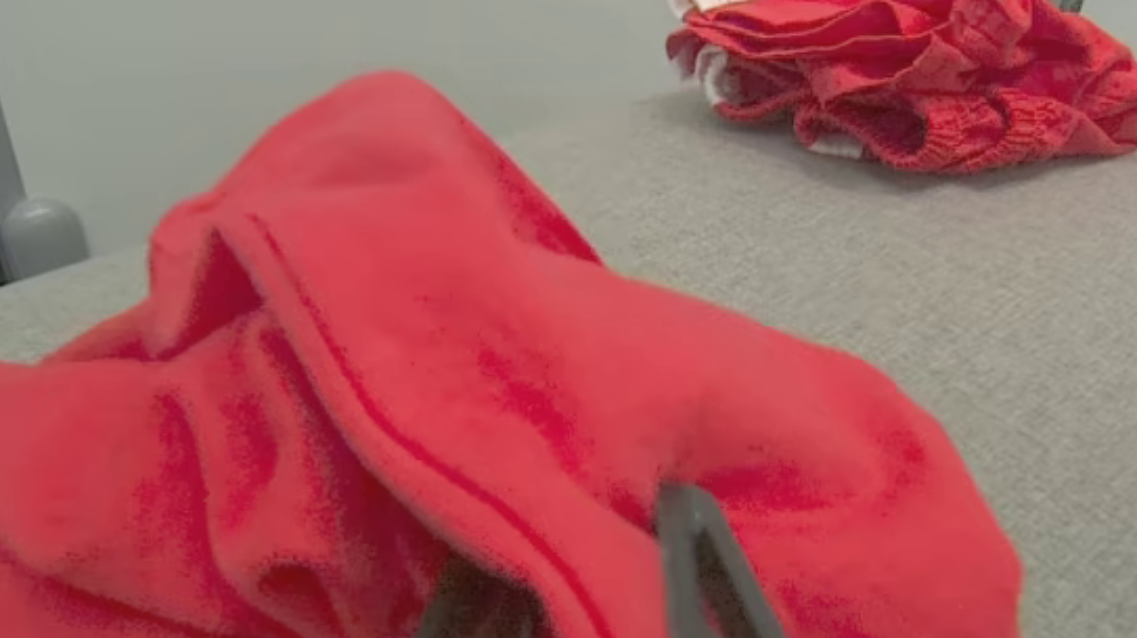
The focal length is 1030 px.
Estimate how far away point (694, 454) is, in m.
0.10
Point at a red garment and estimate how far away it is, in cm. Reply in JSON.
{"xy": [939, 72], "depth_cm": 33.4}
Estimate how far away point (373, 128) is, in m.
0.13
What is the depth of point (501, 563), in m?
0.08
